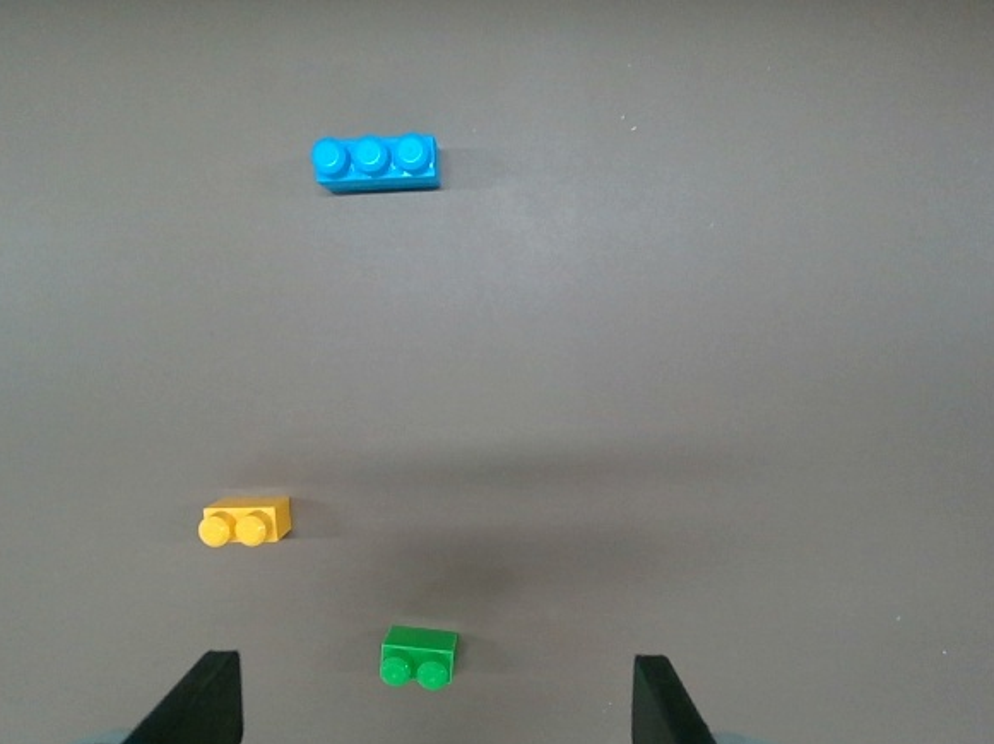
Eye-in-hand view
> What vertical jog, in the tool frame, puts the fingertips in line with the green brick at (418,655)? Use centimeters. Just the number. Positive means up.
-17.7
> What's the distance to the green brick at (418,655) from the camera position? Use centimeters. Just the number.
56.9
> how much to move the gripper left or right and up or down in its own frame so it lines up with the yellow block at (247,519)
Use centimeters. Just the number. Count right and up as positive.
(-18.6, -5.5)
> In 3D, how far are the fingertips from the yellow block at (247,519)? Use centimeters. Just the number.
42.7
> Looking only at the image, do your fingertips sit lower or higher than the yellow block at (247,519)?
lower
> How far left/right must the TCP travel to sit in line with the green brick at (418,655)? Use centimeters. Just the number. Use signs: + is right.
-4.6
